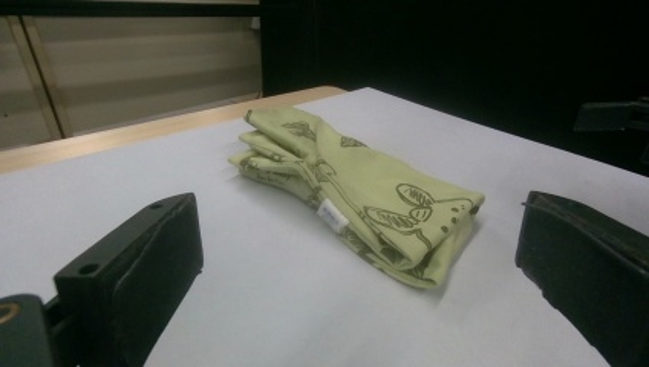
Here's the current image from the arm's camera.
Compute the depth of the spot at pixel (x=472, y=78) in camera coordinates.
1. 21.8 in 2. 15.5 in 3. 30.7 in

3

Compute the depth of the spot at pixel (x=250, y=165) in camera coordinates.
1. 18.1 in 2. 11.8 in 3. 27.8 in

2

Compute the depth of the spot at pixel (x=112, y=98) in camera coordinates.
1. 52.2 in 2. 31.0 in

1

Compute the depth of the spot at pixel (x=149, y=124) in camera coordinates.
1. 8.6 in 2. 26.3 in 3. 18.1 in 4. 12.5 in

3

